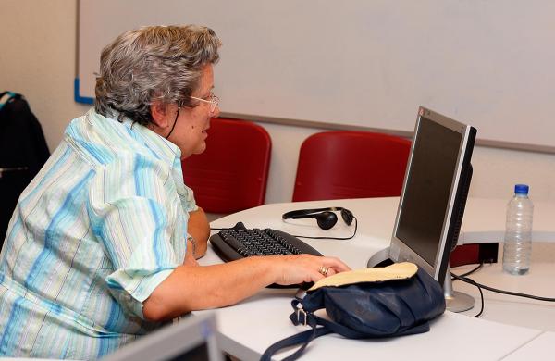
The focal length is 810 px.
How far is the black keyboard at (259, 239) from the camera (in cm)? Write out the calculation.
Edge pixels: (212, 248), (307, 243)
Physical size ~ 24.4 cm
Size in pixels = sqrt((307 - 212)**2 + (248 - 243)**2) = 95 px
Depth = focal length * physical size / size in pixels = 810 * 24.4 / 95 = 208.0 cm
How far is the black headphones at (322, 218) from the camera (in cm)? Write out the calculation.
Edge pixels: (282, 219), (352, 213)
Physical size ~ 21.5 cm
Size in pixels = sqrt((352 - 282)**2 + (219 - 213)**2) = 70 px
Depth = focal length * physical size / size in pixels = 810 * 21.5 / 70 = 248.8 cm
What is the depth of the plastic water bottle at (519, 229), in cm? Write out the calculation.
Edge pixels: (522, 184), (515, 275)
Physical size ~ 28.2 cm
Size in pixels = sqrt((522 - 515)**2 + (275 - 184)**2) = 91 px
Depth = focal length * physical size / size in pixels = 810 * 28.2 / 91 = 251.0 cm
